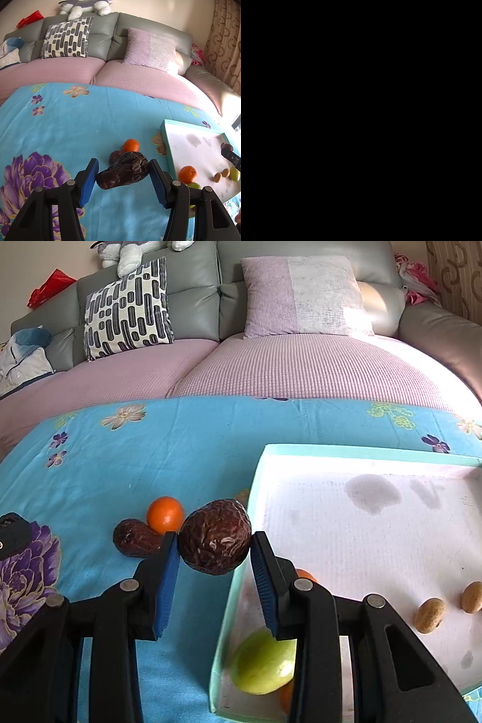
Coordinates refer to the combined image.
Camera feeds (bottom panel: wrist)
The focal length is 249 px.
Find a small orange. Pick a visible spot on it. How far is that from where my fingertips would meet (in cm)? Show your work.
Where the fingertips would meet: pixel (214, 542), depth: about 12.9 cm
Small orange: pixel (165, 514), depth: about 21.1 cm
Ahead = object depth - fingertip depth = 21.1 - 12.9 = 8.2 cm
Right of the fingertips: about -4.2 cm
Down from the fingertips: about -0.2 cm
Total distance = sqrt(ahead^2 + right^2 + down^2) = sqrt(8.2^2 + (-4.2)^2 + (-0.2)^2) = 9.2 cm
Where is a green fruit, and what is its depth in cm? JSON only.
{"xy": [263, 662], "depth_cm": 10.4}
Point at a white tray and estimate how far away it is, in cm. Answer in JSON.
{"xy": [376, 453], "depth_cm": 21.2}
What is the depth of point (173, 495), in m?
0.26
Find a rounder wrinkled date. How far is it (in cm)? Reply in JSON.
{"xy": [214, 540], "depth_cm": 10.7}
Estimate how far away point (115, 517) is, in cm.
25.1
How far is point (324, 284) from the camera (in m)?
0.54
